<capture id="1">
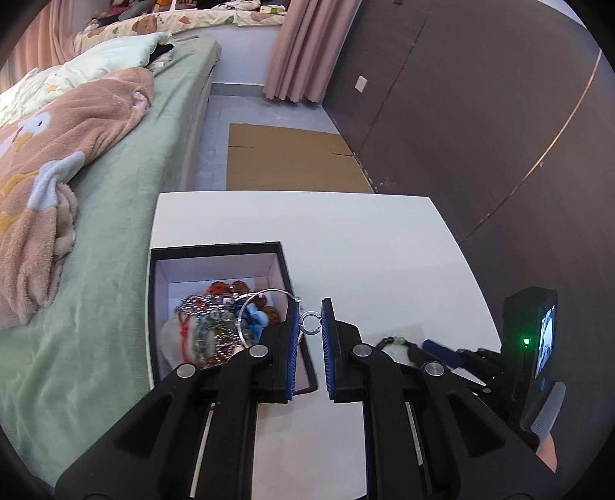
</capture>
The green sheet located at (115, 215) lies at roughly 21 centimetres from the camera.
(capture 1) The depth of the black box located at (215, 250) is 17 centimetres.
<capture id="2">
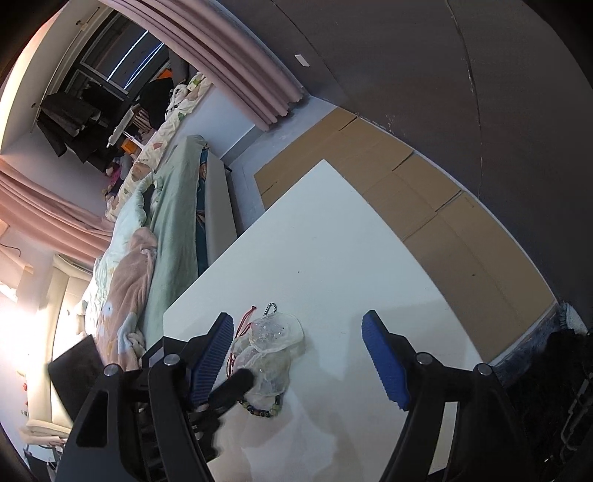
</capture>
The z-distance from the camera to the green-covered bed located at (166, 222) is 70 centimetres.
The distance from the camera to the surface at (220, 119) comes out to 141 centimetres.
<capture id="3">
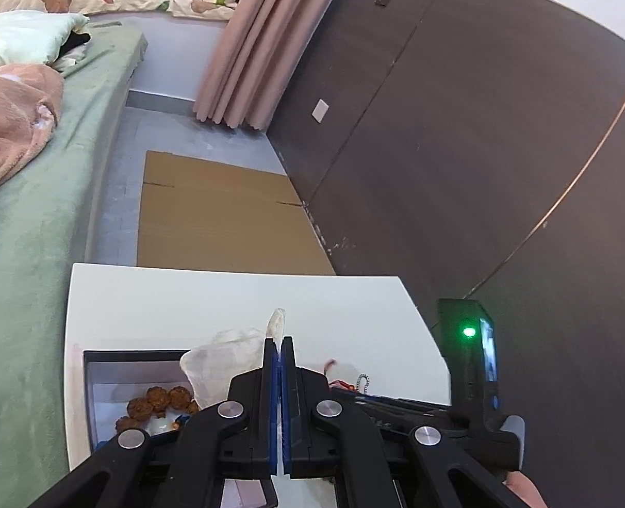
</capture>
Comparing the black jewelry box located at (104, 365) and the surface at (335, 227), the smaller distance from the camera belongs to the black jewelry box located at (104, 365).
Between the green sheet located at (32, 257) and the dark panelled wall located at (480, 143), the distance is 94 centimetres.
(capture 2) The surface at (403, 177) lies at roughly 72 centimetres from the camera.
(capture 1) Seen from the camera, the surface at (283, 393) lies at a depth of 6 centimetres.
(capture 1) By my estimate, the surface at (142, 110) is 32 centimetres from the camera.
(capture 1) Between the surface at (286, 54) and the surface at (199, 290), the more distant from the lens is the surface at (286, 54).
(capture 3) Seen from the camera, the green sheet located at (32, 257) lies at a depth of 22 centimetres.
